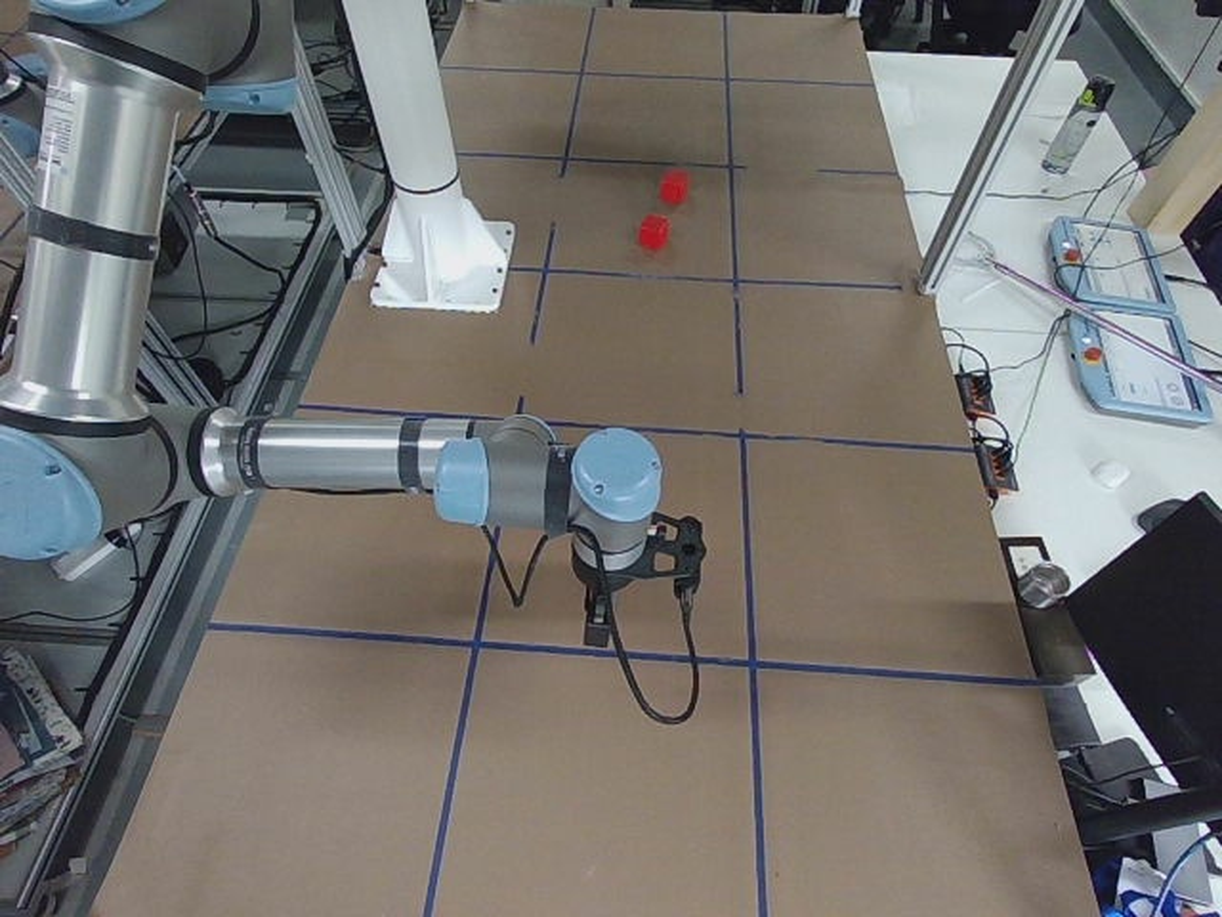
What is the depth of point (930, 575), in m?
1.088
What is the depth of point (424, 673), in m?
1.002
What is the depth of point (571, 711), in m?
0.972
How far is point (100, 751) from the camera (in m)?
1.664
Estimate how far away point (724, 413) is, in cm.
127.1
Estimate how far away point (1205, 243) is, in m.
1.831
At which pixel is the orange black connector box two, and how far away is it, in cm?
(993, 453), 129.8 cm
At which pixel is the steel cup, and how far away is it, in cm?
(1043, 585), 108.9 cm
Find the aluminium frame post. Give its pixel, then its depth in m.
(1049, 31), 1.020 m
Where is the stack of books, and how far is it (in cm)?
(41, 751), 152.9 cm
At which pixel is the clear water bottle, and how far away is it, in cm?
(1075, 130), 178.2 cm
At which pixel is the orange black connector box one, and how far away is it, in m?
(974, 386), 1.385 m
